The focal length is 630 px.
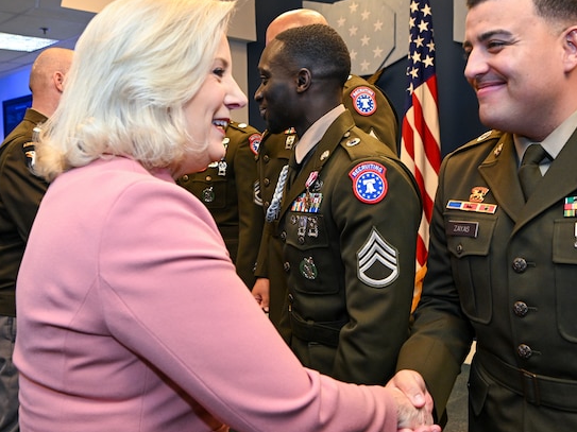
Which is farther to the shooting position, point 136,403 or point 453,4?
point 453,4

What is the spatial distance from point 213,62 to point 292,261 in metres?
0.87

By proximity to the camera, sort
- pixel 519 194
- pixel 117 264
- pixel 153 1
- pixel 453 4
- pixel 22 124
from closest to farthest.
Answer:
pixel 117 264, pixel 153 1, pixel 519 194, pixel 22 124, pixel 453 4

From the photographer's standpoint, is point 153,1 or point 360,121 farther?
point 360,121

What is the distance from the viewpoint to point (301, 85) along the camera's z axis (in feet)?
6.27

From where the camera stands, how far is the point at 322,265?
1.72 metres

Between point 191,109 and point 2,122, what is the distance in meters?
9.60

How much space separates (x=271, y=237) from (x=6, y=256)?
3.57ft

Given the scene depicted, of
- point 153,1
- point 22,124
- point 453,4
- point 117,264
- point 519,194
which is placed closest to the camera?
point 117,264

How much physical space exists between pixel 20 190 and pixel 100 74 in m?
1.60

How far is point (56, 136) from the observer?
101 centimetres

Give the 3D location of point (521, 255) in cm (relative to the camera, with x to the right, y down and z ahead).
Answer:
(45, 8, 122)

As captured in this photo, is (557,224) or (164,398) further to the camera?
(557,224)

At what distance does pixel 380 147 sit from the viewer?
178 centimetres

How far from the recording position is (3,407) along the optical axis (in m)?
2.48

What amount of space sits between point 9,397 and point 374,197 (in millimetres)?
1750

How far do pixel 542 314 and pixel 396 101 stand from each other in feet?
13.8

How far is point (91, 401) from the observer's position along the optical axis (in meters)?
0.91

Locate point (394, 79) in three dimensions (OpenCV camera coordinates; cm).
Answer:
(87, -112, 517)

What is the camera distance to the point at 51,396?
3.07ft

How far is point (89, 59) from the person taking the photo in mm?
1016

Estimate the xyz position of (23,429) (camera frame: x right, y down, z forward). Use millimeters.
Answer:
(-421, 340, 1007)

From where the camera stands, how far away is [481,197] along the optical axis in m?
1.35
